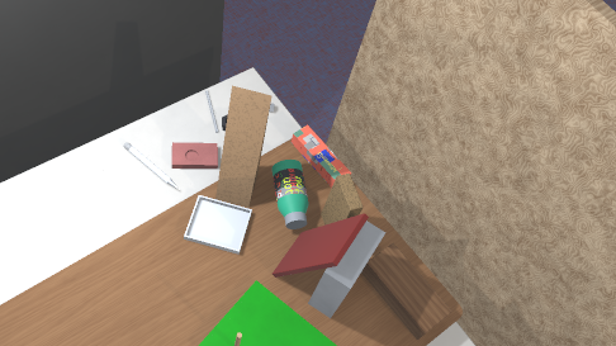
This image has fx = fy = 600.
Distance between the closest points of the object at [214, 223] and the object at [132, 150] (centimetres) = 2.9
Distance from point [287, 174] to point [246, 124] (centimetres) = 12.0
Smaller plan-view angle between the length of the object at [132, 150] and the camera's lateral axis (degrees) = 39
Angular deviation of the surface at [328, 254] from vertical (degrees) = 26
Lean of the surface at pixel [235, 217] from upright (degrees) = 89
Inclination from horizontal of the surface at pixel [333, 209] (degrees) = 90
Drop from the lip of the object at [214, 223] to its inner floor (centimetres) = 0.8
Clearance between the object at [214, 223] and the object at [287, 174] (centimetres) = 3.7
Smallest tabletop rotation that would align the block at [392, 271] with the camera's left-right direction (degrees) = 51
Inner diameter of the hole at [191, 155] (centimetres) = 1.9
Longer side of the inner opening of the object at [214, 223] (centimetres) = 7.4
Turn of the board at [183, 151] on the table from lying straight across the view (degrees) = 4
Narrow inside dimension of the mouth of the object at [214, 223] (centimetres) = 6.3
